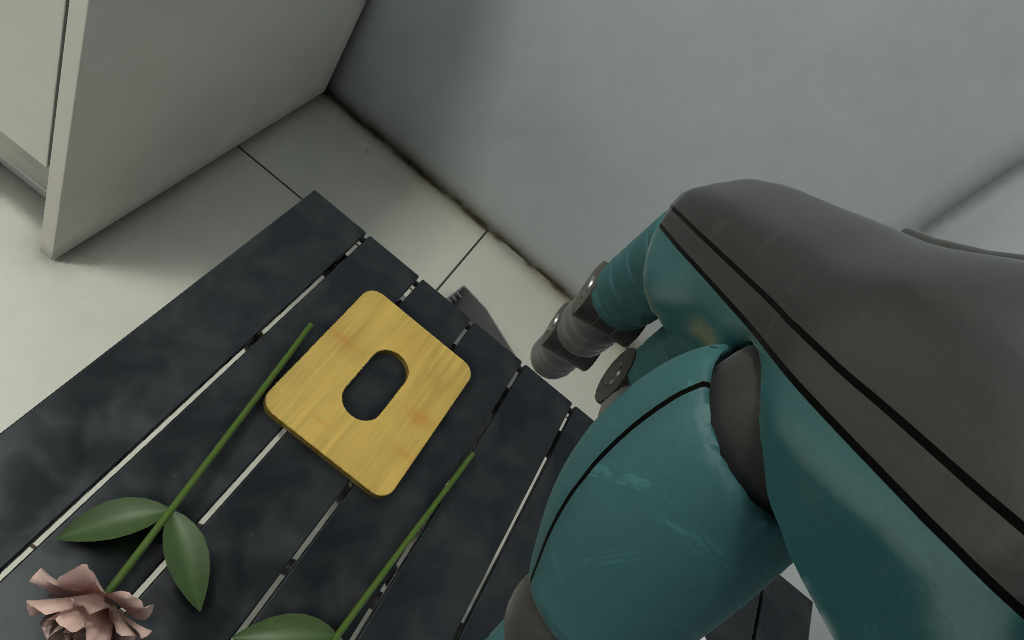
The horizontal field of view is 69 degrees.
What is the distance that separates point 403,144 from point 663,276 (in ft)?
4.132

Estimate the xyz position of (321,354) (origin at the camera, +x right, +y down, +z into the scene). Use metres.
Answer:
(-0.135, 0.025, 0.528)

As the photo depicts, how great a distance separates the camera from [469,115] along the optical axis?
4.048ft

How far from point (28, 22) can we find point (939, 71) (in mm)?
1006

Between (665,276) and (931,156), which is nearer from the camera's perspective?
(665,276)

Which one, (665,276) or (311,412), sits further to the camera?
(311,412)

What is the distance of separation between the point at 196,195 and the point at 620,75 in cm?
63.8

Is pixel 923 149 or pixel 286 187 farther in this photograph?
pixel 286 187

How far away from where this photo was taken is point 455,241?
129.5cm

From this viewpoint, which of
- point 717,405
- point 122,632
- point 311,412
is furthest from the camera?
point 311,412

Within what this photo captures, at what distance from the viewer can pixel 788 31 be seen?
0.968m

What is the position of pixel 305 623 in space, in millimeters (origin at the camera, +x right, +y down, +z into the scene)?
(-115, 169, 413)

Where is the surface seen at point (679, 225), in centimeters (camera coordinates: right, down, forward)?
(2.8, -1.6, 12.6)

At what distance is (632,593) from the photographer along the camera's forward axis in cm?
9.3

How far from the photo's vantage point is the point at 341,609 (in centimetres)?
44.9

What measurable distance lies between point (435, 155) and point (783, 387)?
1278 millimetres

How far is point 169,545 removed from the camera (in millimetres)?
398

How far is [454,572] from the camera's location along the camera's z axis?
1.641 feet

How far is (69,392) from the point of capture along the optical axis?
43.3cm

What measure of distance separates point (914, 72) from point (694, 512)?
103.6cm

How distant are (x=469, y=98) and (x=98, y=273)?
612 millimetres

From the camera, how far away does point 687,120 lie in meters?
1.091

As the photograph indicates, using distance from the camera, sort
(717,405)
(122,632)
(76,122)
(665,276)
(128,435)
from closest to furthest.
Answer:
1. (717,405)
2. (665,276)
3. (122,632)
4. (128,435)
5. (76,122)
